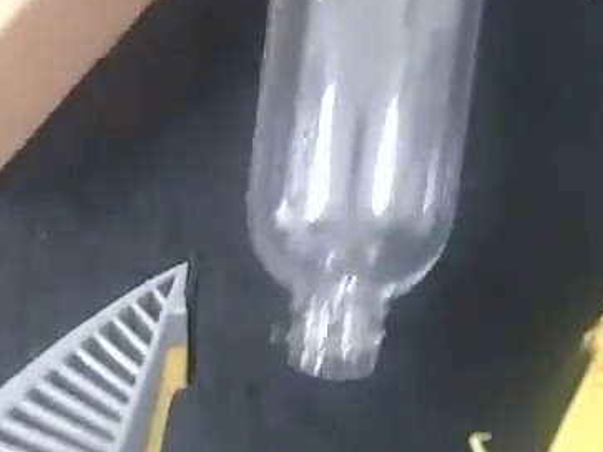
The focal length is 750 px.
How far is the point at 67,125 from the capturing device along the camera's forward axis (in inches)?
7.44

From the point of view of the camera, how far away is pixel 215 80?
18.6 centimetres

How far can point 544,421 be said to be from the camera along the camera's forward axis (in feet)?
0.597

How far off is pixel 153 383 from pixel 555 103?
0.392 ft

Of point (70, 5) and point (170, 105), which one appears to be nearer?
point (70, 5)

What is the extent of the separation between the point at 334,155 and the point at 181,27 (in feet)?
0.220

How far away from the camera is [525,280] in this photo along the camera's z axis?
18.2 centimetres

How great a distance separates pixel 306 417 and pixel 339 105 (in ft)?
0.269

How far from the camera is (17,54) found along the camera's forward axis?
5.29 inches

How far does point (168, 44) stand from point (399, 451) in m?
0.114

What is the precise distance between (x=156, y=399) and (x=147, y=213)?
8.5 centimetres

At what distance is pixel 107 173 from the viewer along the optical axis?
0.189m

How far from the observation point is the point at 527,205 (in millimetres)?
181

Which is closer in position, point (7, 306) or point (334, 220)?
point (334, 220)

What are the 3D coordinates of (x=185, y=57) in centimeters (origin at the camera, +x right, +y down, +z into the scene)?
(-2.9, -4.2, 18.6)

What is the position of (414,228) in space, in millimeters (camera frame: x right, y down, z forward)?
(22, 0, 146)

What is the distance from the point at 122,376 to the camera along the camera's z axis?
10.6 cm

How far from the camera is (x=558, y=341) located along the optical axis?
0.595 feet

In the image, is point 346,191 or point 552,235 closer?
point 346,191

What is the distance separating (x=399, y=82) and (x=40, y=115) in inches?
3.59

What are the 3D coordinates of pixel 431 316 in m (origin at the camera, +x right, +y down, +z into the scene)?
(0.031, 0.022, 0.184)
